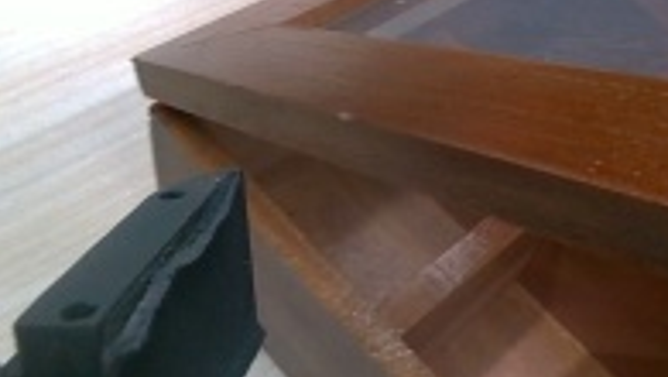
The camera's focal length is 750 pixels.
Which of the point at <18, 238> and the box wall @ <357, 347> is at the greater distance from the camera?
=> The point at <18, 238>.
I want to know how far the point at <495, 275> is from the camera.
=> Roughly 7.7 inches.
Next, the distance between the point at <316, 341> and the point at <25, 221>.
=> Roughly 3.6 inches.
